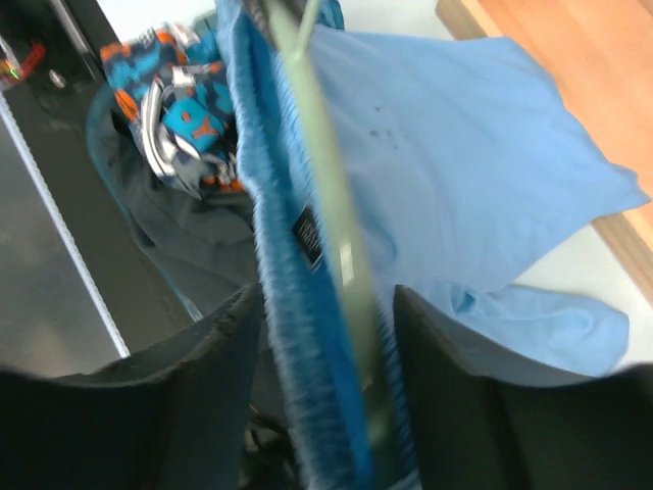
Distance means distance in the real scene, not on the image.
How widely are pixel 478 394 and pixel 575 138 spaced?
1.473ft

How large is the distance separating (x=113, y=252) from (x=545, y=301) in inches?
19.10

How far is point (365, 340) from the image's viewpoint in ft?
0.420

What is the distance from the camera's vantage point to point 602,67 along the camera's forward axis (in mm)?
474

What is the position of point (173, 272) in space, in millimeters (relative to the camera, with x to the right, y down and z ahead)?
(-132, 21, 333)

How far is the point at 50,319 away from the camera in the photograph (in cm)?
44.7

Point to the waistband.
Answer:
(281, 246)

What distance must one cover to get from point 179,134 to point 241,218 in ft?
0.262

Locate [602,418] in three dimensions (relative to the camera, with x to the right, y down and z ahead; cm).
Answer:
(2.7, 1.7, 4.0)

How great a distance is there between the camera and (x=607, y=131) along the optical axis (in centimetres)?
46.2

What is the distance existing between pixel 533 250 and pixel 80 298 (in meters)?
0.502

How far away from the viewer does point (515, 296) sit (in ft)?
1.401

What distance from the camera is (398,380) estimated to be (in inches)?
5.06

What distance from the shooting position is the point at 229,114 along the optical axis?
0.310 m

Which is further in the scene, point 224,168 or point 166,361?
point 224,168

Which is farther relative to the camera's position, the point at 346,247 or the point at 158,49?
the point at 158,49

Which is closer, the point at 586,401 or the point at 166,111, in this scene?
the point at 586,401

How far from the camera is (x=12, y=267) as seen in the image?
0.456 meters
